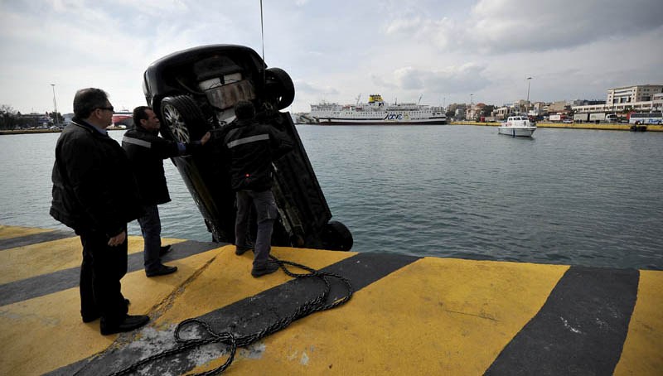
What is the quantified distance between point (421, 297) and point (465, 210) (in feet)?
29.2

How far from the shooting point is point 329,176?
55.6 ft

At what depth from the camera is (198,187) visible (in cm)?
383

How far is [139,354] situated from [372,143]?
3712 centimetres

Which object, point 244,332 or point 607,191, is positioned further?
point 607,191

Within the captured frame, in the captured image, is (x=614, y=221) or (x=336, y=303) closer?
(x=336, y=303)

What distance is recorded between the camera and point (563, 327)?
2010mm

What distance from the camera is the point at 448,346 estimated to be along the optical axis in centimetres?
188

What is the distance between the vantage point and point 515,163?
21.2 meters

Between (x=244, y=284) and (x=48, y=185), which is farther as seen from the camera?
(x=48, y=185)

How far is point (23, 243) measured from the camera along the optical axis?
13.0ft

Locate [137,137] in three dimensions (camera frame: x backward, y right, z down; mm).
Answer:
(-2750, -1709, -450)

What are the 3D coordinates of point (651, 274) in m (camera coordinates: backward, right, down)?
(-2.54, 2.62, 0.71)

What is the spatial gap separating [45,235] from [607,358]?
597 centimetres

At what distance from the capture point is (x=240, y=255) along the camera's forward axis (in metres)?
3.32

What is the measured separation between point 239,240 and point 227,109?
5.17 feet

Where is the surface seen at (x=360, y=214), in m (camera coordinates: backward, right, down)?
(-10.28, 0.94, 0.86)

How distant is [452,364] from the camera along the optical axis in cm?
175

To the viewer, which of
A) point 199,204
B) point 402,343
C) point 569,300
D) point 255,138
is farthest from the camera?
point 199,204

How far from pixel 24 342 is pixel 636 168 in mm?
26272

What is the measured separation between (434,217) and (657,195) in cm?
987

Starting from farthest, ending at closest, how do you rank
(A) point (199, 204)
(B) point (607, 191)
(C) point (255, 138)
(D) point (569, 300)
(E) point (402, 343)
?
(B) point (607, 191) → (A) point (199, 204) → (C) point (255, 138) → (D) point (569, 300) → (E) point (402, 343)

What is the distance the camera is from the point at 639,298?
2.23m
